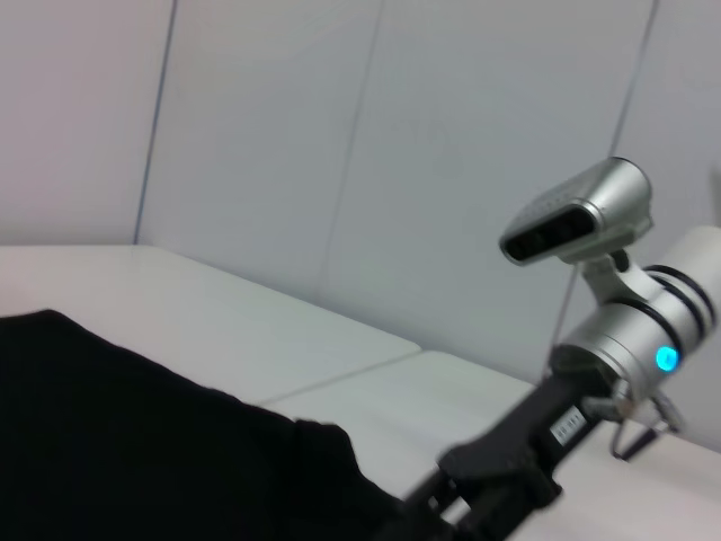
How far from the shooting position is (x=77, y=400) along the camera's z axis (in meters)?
0.575

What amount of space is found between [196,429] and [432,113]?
2.014ft

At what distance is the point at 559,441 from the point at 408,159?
0.654 metres

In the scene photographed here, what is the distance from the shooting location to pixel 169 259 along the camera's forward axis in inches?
45.54

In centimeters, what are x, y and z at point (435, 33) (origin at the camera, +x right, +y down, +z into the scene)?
(11.9, -34.6, 99.1)

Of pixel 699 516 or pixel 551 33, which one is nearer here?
pixel 699 516

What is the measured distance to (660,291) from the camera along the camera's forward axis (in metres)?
0.501

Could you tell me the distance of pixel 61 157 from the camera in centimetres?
105.0

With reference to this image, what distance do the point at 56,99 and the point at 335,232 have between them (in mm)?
454

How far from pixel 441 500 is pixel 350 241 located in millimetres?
688

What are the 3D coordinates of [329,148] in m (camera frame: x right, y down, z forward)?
(-0.036, -0.198, 1.077)

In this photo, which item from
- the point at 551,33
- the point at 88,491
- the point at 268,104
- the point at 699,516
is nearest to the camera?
the point at 88,491

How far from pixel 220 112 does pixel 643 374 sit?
2.871ft

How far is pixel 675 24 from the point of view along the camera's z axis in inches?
33.65

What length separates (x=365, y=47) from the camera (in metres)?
1.040

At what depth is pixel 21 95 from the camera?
38.32 inches

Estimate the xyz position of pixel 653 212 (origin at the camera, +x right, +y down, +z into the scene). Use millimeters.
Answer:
(381, -78, 877)

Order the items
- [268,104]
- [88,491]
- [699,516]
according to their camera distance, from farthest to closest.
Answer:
[268,104] > [699,516] > [88,491]

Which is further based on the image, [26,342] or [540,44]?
[540,44]

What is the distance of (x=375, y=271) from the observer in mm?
1058

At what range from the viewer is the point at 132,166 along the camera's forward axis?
1.165 metres

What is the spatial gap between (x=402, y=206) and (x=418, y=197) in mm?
28
